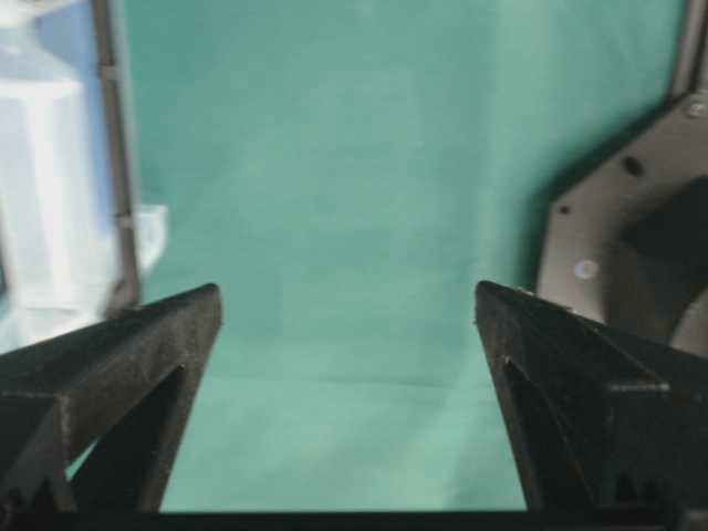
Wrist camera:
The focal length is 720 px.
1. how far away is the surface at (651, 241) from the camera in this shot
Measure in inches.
14.7 inches
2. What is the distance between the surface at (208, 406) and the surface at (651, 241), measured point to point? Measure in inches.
11.0 inches
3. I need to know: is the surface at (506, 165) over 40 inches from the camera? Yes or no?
no
